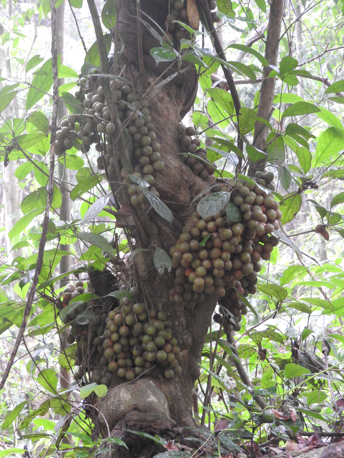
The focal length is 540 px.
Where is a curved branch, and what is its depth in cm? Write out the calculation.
Position in the image: (243, 372)
Edges: (227, 334), (263, 409)
Apparent span = √((263 - 227)² + (409 - 334)²) = 83 px
Real span ≈ 23.6 cm
Distance from the camera = focal length × real span / apparent span = 540 × 23.6 / 83 = 153.5 cm
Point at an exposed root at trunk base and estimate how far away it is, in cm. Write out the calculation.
Position in the image: (132, 401)
Edges: (100, 410), (163, 395)
Apparent span = √((163 - 100)² + (410 - 395)²) = 65 px
Real span ≈ 14.6 cm
Distance from the camera = focal length × real span / apparent span = 540 × 14.6 / 65 = 121.3 cm
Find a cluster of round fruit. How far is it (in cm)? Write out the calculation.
Position in the image: (225, 247)
Edges: (181, 303), (268, 194)
Apparent span = √((268 - 181)² + (303 - 194)²) = 139 px
Real span ≈ 32.1 cm
Distance from the camera = focal length × real span / apparent span = 540 × 32.1 / 139 = 124.7 cm
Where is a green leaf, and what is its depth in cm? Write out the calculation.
Position in the image: (40, 85)
Edges: (26, 111), (51, 59)
Apparent span = √((51 - 26)² + (111 - 59)²) = 58 px
Real span ≈ 15.6 cm
Distance from the camera = focal length × real span / apparent span = 540 × 15.6 / 58 = 145.2 cm
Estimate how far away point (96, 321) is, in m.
1.383
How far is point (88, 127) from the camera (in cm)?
136.0
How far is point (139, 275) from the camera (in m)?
1.359
